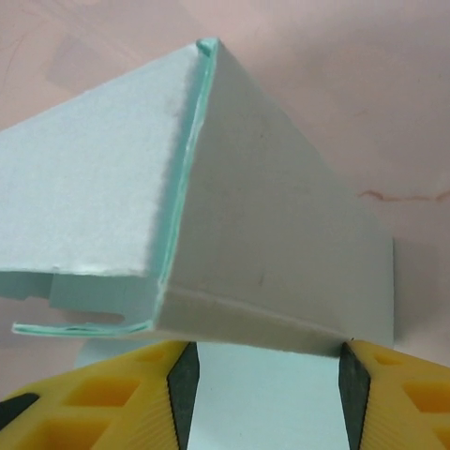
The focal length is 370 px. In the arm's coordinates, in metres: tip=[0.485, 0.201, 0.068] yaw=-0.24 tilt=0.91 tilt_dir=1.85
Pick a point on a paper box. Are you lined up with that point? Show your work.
Paper box: pixel (265, 235)
Spot straight below the gripper: (342, 350)
Gap right in the image ≈ 0.018 m (as if seen from straight overhead; perspective puts the point's pixel left of the landing spot)
Gap up in the image ≈ 0.023 m
Image right, in the arm's axes = (cos(yaw), sin(yaw)) = (cos(-0.24), sin(-0.24)) = (0.971, -0.238)
Image up, in the arm's axes = (-sin(yaw), cos(yaw)) = (0.238, 0.971)
Move = gap right × image right + gap up × image up = 0.018 × (0.971, -0.238) + 0.023 × (0.238, 0.971) = (0.023, 0.018) m
New position = tip + move = (0.485, 0.201) + (0.023, 0.018) = (0.508, 0.219) m
Distance to move = √(0.023² + 0.018²) = 0.029 m
Lined up (within 0.02 m)? 0.029 ≥ 0.02, so no
